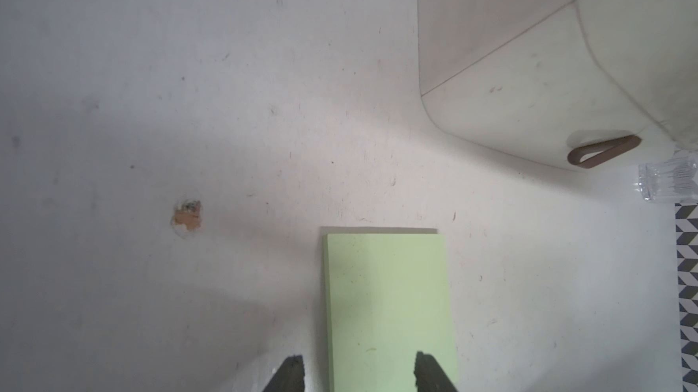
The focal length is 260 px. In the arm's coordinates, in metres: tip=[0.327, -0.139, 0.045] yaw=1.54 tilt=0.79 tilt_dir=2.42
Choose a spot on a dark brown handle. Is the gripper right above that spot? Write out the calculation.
Dark brown handle: at (603, 152)
Where the gripper would land: (313, 336)
Gap right in the image ≈ 0.183 m
Gap up in the image ≈ 0.094 m
Image right, in the arm's axes = (cos(yaw), sin(yaw)) = (cos(1.54), sin(1.54)) = (0.031, 1.000)
Image up, in the arm's axes = (-sin(yaw), cos(yaw)) = (-1.000, 0.031)
Move = gap right · image right + gap up · image up = 0.183 · (0.031, 1.000) + 0.094 · (-1.000, 0.031) = (-0.088, 0.186) m
Target = tip + move = (0.327, -0.139) + (-0.088, 0.186) = (0.239, 0.047) m
Distance to move = √((-0.088)² + 0.186²) = 0.206 m
Lined up (within 0.02 m)? 0.206 ≥ 0.02, so no
